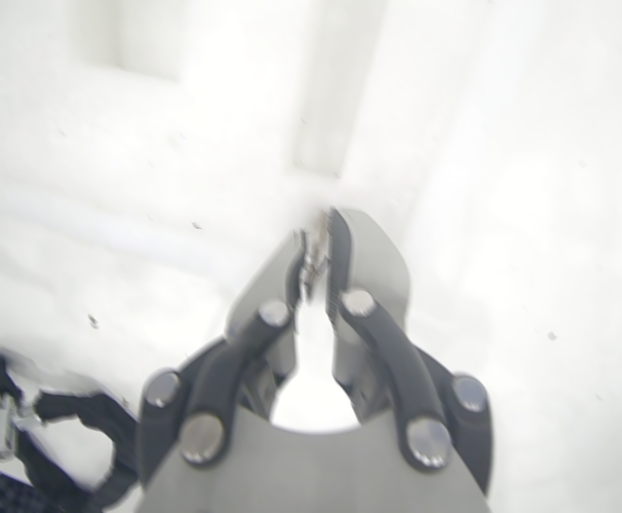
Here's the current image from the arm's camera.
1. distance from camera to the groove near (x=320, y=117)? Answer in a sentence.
The range from the camera to the groove near (x=320, y=117) is 12.2 cm.
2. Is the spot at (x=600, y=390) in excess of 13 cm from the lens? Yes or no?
yes
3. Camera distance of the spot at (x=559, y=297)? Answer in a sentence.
The spot at (x=559, y=297) has a depth from the camera of 15.9 cm.
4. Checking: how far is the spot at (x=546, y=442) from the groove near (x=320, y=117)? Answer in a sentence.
The distance of the spot at (x=546, y=442) from the groove near (x=320, y=117) is about 26.8 cm.
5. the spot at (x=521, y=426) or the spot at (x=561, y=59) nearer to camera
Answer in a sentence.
From the camera's viewpoint, the closer of the spot at (x=521, y=426) and the spot at (x=561, y=59) is the spot at (x=561, y=59).
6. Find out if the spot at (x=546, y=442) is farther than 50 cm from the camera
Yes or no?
no
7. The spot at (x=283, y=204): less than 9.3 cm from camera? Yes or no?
no
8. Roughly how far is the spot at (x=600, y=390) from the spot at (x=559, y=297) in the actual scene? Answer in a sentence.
The actual distance between the spot at (x=600, y=390) and the spot at (x=559, y=297) is close to 8.3 cm.
